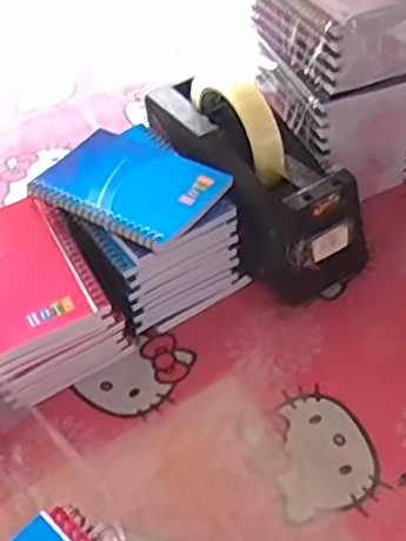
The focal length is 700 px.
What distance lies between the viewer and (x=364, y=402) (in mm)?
455

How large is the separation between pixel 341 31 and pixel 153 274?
0.686ft

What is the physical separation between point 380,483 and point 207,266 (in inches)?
7.48

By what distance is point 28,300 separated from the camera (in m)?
0.458

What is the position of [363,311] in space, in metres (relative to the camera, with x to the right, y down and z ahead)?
(0.118, 0.030, 0.507)

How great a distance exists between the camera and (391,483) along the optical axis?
417 mm

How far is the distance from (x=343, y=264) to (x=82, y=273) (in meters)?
0.187

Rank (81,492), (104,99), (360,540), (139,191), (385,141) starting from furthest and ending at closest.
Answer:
(104,99)
(385,141)
(139,191)
(81,492)
(360,540)

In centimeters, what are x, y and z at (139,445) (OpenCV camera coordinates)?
(-4.0, 11.2, 45.4)

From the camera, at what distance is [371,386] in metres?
0.464

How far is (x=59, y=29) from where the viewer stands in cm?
84.5

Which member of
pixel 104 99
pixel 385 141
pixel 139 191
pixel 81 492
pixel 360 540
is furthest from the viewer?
pixel 104 99

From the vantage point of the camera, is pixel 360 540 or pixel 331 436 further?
pixel 331 436

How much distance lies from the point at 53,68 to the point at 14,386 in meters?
0.441

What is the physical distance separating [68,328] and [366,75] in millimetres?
273

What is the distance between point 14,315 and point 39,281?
0.096ft

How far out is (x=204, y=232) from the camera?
481mm

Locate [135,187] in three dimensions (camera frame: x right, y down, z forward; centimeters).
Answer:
(-4.7, -5.9, 49.6)

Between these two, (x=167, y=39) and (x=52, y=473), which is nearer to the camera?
(x=52, y=473)

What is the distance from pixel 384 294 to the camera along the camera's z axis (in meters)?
0.518

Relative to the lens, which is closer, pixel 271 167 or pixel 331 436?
pixel 331 436

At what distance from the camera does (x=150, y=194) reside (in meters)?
0.492

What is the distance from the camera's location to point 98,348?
48.3cm
